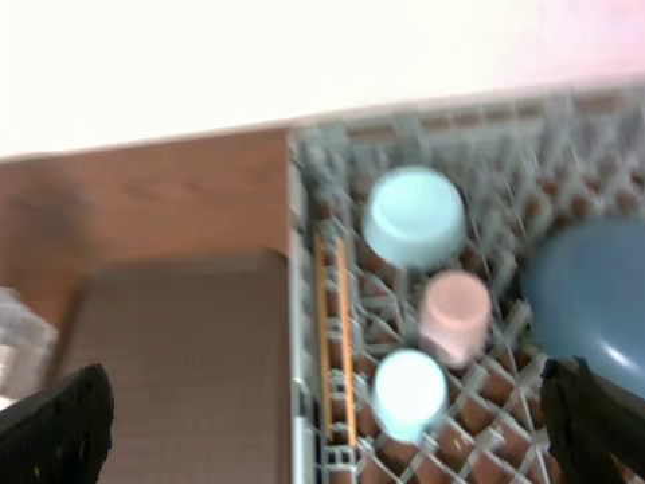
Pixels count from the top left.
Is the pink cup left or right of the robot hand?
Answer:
right
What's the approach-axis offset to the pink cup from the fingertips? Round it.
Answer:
approximately 27 cm
